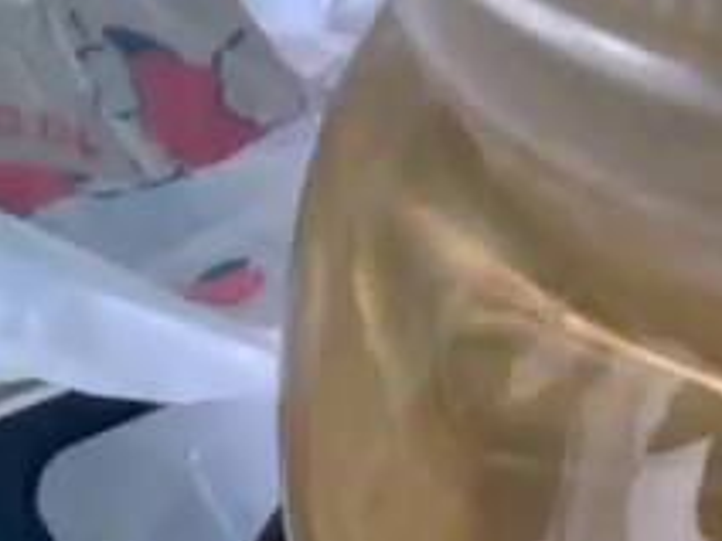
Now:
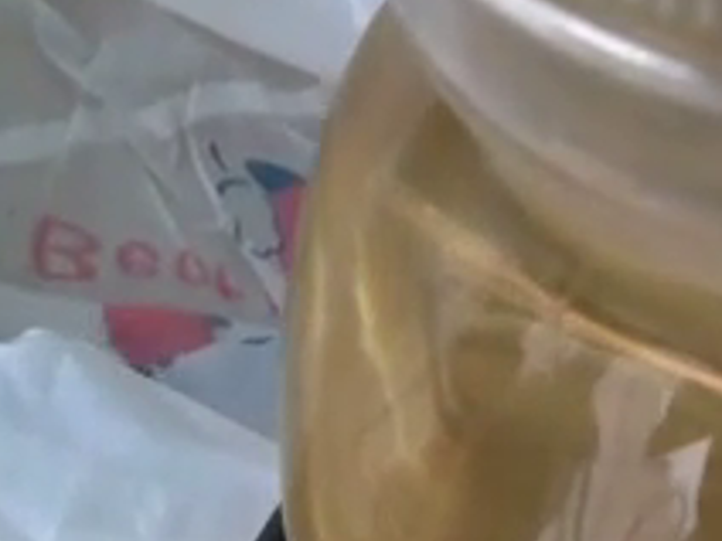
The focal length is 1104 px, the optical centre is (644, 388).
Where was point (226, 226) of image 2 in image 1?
[87, 89]
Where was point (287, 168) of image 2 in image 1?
[145, 34]
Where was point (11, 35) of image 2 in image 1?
out of view
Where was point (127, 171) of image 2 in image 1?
out of view
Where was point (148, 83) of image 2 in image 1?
out of view
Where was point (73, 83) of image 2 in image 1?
out of view
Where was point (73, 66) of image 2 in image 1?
out of view
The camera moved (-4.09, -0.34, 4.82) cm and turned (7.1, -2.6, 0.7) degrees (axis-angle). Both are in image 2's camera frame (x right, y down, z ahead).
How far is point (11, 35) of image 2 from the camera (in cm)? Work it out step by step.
In image 1: out of view, so can't triangulate
Estimated depth ≈ 25.9 cm
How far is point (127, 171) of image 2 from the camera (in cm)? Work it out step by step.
In image 1: out of view, so can't triangulate
Estimated depth ≈ 27.2 cm
